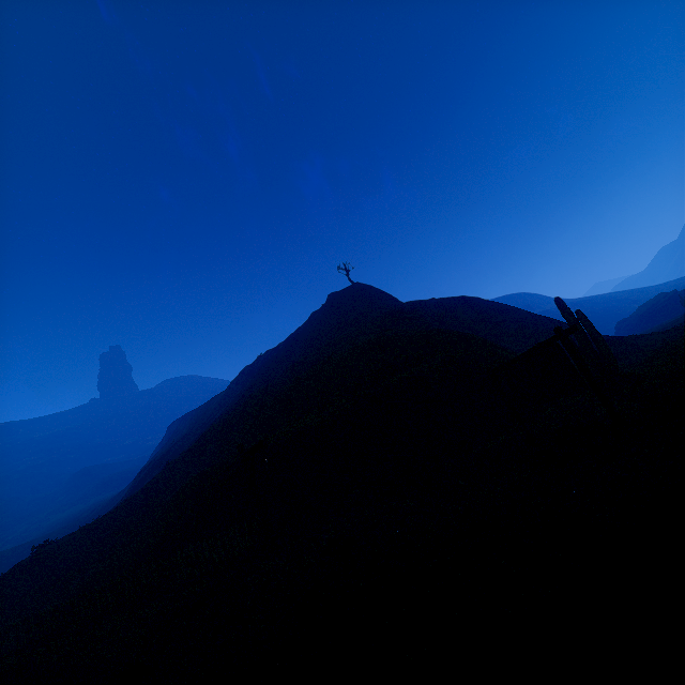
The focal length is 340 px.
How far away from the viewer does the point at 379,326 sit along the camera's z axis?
2706cm

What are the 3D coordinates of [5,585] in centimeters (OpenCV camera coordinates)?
(-1953, 1413, 1988)

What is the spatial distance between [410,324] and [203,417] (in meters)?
41.1

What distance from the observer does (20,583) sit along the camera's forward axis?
19688mm

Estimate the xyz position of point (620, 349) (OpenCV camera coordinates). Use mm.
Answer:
(20020, 501, 24688)

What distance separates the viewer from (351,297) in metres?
42.2

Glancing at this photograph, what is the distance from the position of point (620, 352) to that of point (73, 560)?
3684 cm

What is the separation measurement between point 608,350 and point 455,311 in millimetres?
20606

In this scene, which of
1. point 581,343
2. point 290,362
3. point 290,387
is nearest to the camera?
point 581,343

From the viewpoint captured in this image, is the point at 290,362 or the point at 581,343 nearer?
the point at 581,343

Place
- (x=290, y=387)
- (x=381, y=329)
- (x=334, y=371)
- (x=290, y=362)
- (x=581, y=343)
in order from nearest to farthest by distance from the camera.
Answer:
(x=581, y=343)
(x=334, y=371)
(x=290, y=387)
(x=381, y=329)
(x=290, y=362)

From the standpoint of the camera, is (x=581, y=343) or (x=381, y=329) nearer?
(x=581, y=343)

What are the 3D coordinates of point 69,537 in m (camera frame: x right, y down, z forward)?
(-19.19, 13.71, 24.03)

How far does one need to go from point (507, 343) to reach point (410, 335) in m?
12.8

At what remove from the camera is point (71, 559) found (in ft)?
68.0

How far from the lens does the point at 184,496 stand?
16.0 meters

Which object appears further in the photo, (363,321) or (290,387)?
(363,321)

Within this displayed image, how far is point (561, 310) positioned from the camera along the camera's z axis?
613 inches

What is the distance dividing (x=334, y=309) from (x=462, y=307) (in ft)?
51.9

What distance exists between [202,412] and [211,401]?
229 centimetres

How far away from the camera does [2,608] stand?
18.3 meters

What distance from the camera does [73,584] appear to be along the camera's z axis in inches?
716

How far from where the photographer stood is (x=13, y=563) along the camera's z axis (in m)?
53.7
